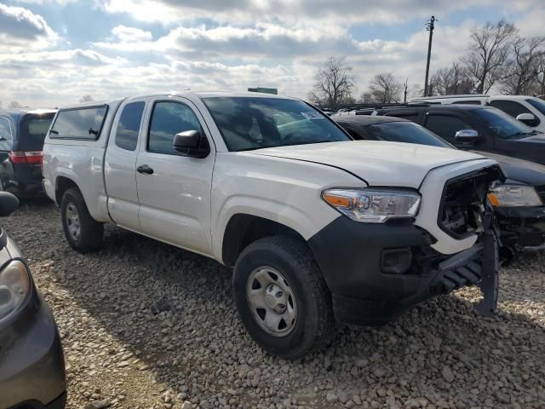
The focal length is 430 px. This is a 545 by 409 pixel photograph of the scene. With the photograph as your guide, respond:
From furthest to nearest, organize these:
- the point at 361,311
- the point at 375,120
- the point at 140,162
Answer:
the point at 375,120 > the point at 140,162 > the point at 361,311

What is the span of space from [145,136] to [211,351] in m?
2.10

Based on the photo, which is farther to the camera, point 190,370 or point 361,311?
point 190,370

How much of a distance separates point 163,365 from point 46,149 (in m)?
3.96

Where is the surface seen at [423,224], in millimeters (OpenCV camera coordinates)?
(858, 114, 2416)

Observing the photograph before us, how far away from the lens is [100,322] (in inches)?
142

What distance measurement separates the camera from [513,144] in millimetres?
6059

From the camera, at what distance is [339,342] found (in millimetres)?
3094

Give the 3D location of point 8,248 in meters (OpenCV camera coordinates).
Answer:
(-1.37, 0.23, 2.20)

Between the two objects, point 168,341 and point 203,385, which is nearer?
point 203,385

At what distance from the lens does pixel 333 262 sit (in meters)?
2.45

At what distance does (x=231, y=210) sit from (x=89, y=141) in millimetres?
2622

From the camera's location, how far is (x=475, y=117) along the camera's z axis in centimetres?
639

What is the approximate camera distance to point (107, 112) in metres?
4.72

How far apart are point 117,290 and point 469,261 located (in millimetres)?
3247

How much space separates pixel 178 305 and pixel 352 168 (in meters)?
2.17

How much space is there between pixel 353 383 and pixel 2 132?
26.2 ft

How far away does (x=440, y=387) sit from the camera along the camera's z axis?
8.66ft

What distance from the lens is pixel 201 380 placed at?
111 inches

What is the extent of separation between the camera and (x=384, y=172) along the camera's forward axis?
2.53 meters

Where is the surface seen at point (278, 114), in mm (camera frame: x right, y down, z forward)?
(58, -819, 3879)

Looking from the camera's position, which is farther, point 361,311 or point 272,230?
point 272,230

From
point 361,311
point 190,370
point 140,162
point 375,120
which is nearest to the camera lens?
point 361,311
